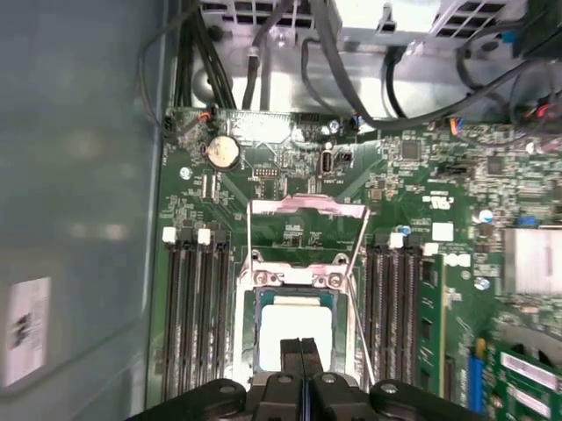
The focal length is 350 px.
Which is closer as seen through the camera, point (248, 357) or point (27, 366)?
point (27, 366)

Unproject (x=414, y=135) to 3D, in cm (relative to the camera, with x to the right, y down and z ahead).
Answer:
(9.0, -5.2, 23.1)

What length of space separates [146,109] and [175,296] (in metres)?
0.112

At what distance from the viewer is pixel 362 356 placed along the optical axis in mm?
217

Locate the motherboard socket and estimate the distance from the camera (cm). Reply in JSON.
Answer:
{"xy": [243, 303], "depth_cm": 21.7}

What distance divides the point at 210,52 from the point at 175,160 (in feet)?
0.262

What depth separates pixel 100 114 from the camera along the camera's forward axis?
14.2 cm

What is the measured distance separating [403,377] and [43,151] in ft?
0.730

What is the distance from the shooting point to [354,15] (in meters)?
0.150

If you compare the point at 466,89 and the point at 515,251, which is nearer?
the point at 515,251

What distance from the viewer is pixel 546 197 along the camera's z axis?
231 mm

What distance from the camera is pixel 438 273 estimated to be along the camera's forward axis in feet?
0.645

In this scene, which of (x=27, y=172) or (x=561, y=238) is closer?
(x=27, y=172)

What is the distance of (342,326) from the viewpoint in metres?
0.218

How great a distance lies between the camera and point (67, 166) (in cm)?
11.9

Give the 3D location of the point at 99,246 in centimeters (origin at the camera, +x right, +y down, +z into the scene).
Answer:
(-7.9, 1.4, 15.1)

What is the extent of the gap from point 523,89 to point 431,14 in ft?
0.419

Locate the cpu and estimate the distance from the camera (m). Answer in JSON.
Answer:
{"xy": [294, 325], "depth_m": 0.211}

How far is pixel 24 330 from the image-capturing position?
0.344 feet
